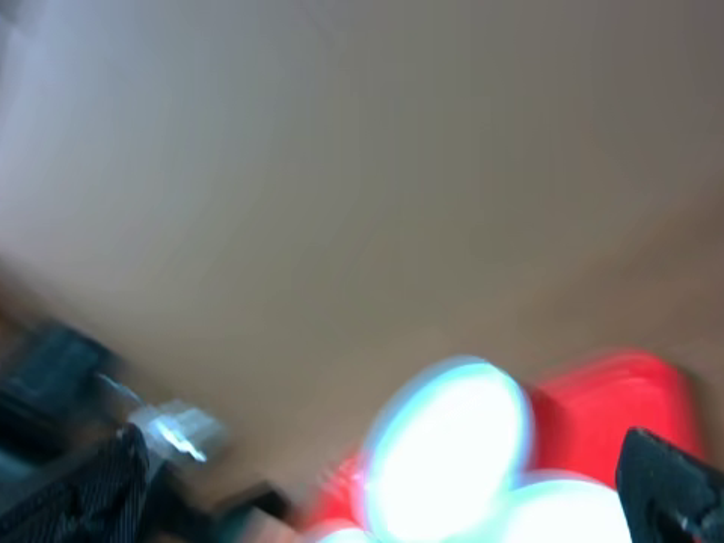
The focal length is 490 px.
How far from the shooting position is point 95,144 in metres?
0.764

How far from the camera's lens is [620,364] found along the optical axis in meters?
0.371

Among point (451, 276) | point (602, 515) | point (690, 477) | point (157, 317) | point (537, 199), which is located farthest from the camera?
point (157, 317)

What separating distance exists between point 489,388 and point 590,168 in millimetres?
277

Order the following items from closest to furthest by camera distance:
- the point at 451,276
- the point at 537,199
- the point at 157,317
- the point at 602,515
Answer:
the point at 602,515 < the point at 537,199 < the point at 451,276 < the point at 157,317

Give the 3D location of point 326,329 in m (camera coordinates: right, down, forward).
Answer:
(-0.057, 0.095, 0.805)

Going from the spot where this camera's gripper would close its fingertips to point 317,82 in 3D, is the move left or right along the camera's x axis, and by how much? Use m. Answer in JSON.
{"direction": "left", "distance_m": 0.057}

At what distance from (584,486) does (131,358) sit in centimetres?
93.0

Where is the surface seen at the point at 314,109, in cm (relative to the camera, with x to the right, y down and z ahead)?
(-5.9, -20.3, 61.5)

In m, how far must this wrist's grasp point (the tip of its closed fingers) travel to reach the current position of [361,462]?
0.521

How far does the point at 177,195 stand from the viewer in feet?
2.508

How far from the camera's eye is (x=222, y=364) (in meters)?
0.935

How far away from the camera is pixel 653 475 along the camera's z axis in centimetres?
8.1

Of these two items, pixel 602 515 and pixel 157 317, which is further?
pixel 157 317

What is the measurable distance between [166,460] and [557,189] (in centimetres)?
48.2

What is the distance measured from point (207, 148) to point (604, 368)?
577 mm

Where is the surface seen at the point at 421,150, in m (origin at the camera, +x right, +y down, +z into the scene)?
(0.073, -0.148, 0.595)

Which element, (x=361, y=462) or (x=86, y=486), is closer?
(x=86, y=486)

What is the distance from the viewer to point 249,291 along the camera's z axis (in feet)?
2.678

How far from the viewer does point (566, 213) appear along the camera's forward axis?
0.573m

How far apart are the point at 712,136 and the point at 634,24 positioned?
0.462 feet

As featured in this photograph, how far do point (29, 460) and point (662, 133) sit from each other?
616 mm

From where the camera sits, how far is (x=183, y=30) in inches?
24.34

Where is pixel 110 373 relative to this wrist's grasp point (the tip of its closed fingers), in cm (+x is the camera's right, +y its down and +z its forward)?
(-19.5, 4.3, 28.6)

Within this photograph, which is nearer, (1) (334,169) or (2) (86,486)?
(2) (86,486)

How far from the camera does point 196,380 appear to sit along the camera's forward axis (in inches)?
38.86

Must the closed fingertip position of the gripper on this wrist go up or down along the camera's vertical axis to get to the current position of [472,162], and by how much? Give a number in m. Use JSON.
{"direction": "up", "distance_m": 0.165}
